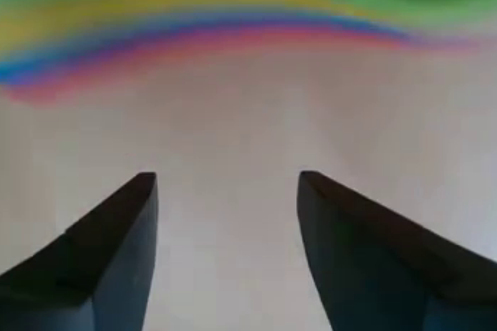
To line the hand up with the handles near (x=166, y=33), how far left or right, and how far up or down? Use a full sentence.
The in-plane displacement between the gripper axis and the handles near (x=166, y=33) amounts to 0.7 inches left and 1.2 inches up.

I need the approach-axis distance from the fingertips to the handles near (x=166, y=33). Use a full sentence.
The handles near (x=166, y=33) lies ahead of the gripper tips, along the gripper axis, by 1.3 inches.

